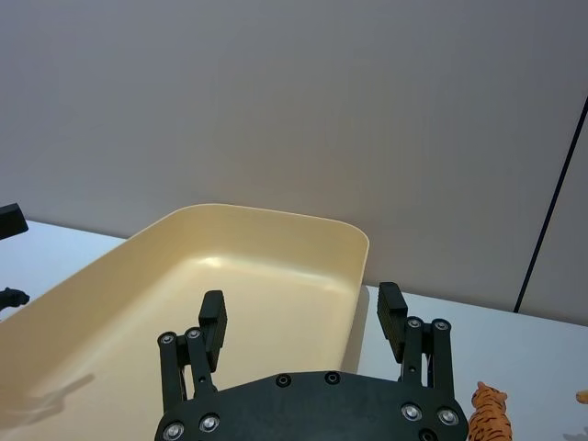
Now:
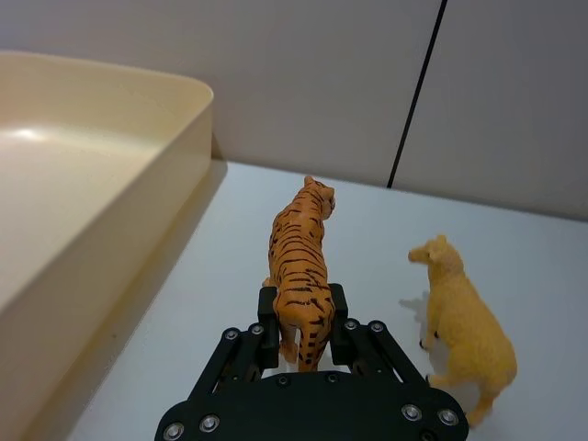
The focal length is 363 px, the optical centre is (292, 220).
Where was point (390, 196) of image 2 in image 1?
[521, 320]
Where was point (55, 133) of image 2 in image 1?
[228, 259]
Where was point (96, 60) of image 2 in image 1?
[268, 206]
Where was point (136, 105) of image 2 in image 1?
[296, 240]
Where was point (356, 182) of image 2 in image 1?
[484, 305]
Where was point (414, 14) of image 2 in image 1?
[541, 179]
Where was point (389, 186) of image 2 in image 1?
[516, 309]
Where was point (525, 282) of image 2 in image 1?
out of view
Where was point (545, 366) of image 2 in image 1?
out of view
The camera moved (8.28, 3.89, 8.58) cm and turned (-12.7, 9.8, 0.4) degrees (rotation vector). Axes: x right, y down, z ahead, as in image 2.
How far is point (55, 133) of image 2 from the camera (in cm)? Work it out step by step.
Match in image 1: (228, 259)
Lens distortion: small
Without the rotation = (228, 259) rotated by (12.7, -9.8, -0.4) degrees = (161, 179)
Shift in x = 161 - 55 = 106 px
Pixels from centre = 161 - 292 = -131 px
Depth = (focal length · move right - pixels from centre · move ahead) / shift = (363 · 8.28 - (-131) · 8.58) / 106 = (3005.64 - (-1123.98)) / 106 = 4129.62 / 106 = 39.0 cm
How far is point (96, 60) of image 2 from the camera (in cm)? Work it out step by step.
Match in image 1: (268, 206)
Lens distortion: small
Without the rotation = (268, 206) rotated by (12.7, -9.8, -0.4) degrees = (202, 122)
Shift in x = 202 - 96 = 106 px
Pixels from centre = 202 - 292 = -90 px
Depth = (focal length · move right - pixels from centre · move ahead) / shift = (363 · 8.28 - (-90) · 8.58) / 106 = (3005.64 - (-772.2)) / 106 = 3777.84 / 106 = 35.6 cm
